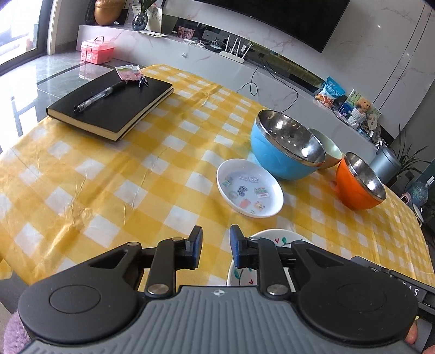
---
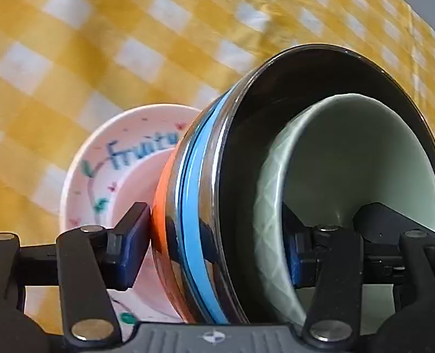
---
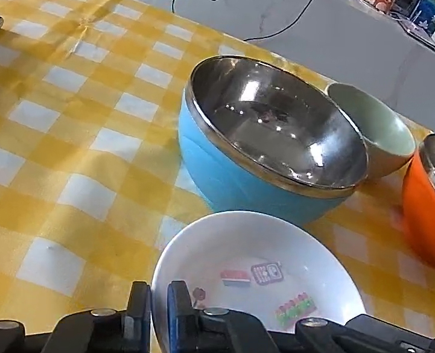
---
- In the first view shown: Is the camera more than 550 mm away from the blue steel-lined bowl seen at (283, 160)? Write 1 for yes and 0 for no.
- 0
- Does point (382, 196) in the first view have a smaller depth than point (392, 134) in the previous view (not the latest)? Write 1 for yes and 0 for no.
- 0
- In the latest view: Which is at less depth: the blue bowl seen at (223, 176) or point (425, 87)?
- the blue bowl seen at (223, 176)
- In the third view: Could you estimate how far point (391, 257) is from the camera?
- 331 mm
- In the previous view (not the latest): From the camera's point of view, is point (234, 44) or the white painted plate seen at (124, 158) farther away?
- point (234, 44)
